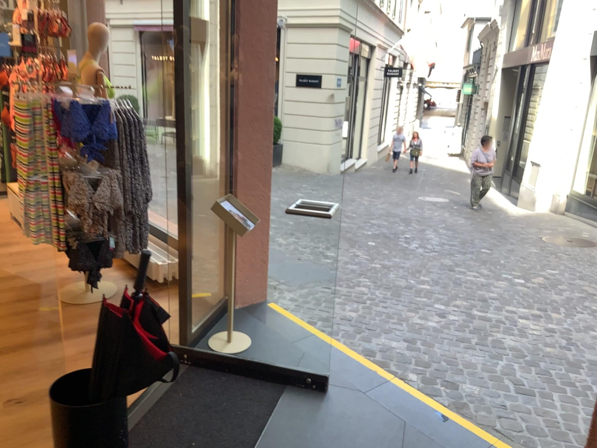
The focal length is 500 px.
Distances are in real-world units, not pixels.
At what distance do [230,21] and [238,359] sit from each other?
196cm

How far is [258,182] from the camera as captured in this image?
10.8 feet

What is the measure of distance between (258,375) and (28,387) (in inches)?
45.5

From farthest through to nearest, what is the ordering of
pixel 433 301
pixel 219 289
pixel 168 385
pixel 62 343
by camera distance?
pixel 433 301 → pixel 219 289 → pixel 62 343 → pixel 168 385

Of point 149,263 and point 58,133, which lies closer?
point 58,133

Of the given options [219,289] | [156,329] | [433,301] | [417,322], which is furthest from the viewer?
[433,301]

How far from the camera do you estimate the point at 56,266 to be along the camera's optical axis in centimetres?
407

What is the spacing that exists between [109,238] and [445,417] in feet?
7.43

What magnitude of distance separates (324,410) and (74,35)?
12.1ft

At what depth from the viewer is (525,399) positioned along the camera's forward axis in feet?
8.95

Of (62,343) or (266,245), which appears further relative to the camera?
(266,245)

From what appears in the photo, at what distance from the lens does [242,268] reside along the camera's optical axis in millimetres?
3408

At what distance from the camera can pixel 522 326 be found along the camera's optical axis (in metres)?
3.88

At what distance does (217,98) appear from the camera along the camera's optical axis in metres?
3.12

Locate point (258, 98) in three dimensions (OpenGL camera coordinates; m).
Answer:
(-0.22, 0.78, -3.11)

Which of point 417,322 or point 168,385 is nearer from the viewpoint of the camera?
point 168,385

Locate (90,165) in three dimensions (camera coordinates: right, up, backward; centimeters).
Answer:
(-124, 36, -306)

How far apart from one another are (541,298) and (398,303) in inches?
60.1

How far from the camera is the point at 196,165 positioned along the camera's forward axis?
345cm

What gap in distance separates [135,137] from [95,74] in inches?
18.5

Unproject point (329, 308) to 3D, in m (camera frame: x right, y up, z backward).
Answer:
(0.28, -0.66, -3.94)

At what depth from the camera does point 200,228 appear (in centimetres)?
352

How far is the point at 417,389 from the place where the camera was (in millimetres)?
2699
